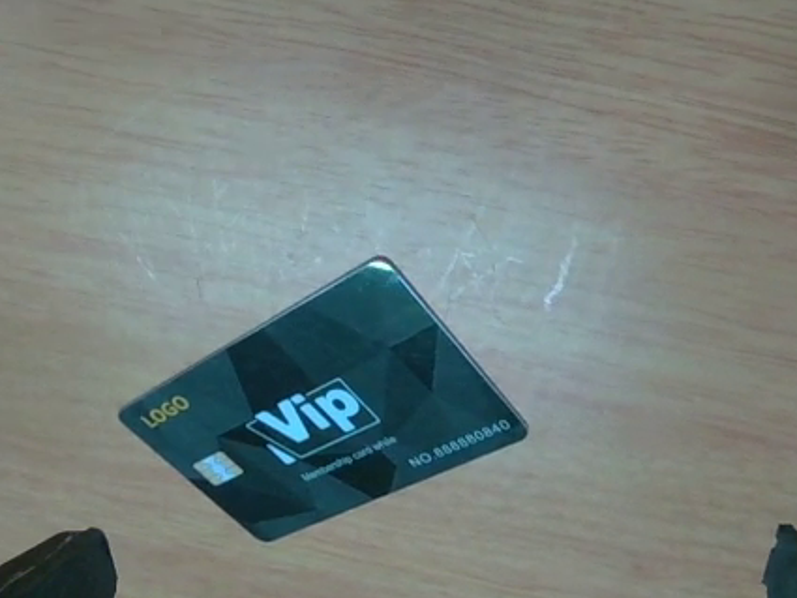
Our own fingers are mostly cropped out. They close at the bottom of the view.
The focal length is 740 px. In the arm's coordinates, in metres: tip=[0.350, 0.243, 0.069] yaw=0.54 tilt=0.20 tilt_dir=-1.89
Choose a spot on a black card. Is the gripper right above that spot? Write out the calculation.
Black card: at (353, 398)
Spot straight below the gripper: (486, 316)
Error right in the image ≈ -0.029 m
Error up in the image ≈ -0.025 m
Image right, in the arm's axes = (cos(yaw), sin(yaw)) = (cos(0.54), sin(0.54)) = (0.858, 0.514)
Image up, in the arm's axes = (-sin(yaw), cos(yaw)) = (-0.514, 0.858)
Move = error right × image right + error up × image up = -0.029 × (0.858, 0.514) + (-0.025) × (-0.514, 0.858) = (-0.012, -0.036) m
Goal = tip + move = (0.350, 0.243) + (-0.012, -0.036) = (0.338, 0.207) m
Length of the move = √((-0.012)² + (-0.036)²) = 0.038 m
Lined up (within 0.02 m)? 0.038 ≥ 0.02, so no
